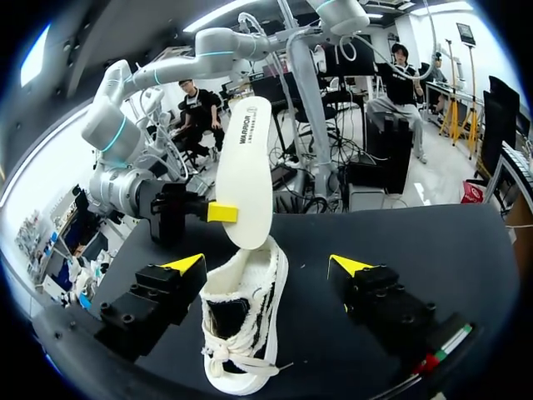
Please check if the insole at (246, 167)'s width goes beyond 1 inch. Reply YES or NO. YES
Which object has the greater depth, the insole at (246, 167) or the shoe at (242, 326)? insole
